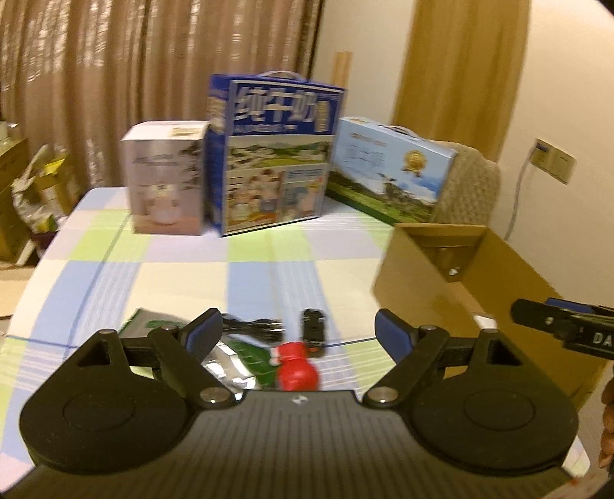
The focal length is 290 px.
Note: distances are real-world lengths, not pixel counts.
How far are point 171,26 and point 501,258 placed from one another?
1.53 meters

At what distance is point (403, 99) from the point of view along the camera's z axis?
64.0 cm

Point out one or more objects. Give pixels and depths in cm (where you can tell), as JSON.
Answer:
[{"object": "table", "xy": [184, 276], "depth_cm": 40.7}, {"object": "small red bottle", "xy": [298, 370], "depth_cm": 27.1}, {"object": "black cable", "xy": [253, 325]}, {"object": "light blue milk carton", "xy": [388, 169], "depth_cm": 58.7}, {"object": "tall blue milk carton", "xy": [274, 157], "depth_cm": 46.8}, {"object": "open cardboard box", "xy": [422, 276], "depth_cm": 31.7}]

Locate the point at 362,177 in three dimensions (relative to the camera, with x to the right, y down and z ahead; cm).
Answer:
(14.3, -15.0, 63.2)

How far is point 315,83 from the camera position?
42.9 cm

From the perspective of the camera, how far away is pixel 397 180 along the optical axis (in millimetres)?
583

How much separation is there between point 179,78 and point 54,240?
108.8 cm

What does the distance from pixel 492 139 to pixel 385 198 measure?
1.832 feet

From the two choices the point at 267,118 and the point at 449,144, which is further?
the point at 449,144

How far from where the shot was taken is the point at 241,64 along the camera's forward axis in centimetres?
116.2

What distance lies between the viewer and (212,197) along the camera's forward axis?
0.49m

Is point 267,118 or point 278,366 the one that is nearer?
point 278,366

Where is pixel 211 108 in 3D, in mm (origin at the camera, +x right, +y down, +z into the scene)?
(-145, -220, 417)

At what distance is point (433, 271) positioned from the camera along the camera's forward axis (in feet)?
0.98

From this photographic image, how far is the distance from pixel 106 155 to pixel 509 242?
186.6 centimetres

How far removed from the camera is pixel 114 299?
1.111 ft

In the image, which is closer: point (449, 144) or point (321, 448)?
point (321, 448)

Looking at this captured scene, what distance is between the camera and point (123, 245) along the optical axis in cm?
43.3
